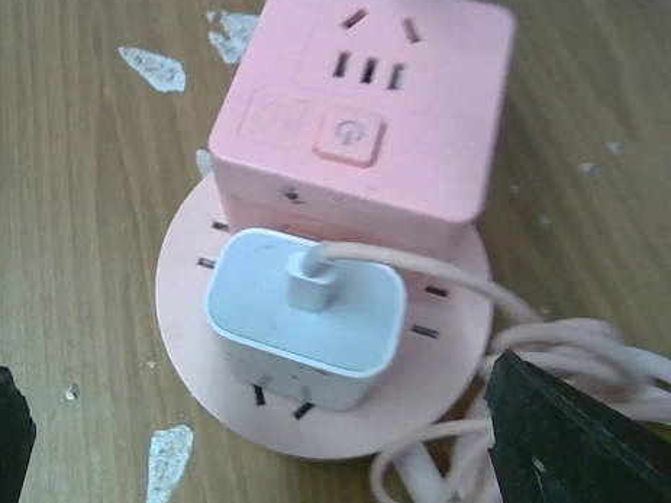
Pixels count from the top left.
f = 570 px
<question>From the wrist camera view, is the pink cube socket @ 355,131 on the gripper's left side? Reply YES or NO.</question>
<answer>NO.</answer>
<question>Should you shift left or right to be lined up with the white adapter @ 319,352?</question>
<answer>right</answer>
